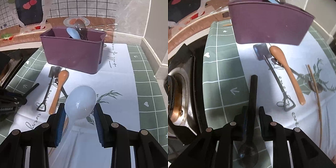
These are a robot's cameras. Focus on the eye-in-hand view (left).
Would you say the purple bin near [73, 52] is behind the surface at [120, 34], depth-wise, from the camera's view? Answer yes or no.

no

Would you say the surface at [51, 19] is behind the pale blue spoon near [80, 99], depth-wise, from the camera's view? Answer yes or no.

yes

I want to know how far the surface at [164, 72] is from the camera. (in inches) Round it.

around 10 inches

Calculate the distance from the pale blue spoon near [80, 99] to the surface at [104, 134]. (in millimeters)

around 71 millimeters

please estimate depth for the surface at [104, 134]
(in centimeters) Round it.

around 7 centimeters

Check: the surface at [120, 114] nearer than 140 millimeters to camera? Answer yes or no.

no

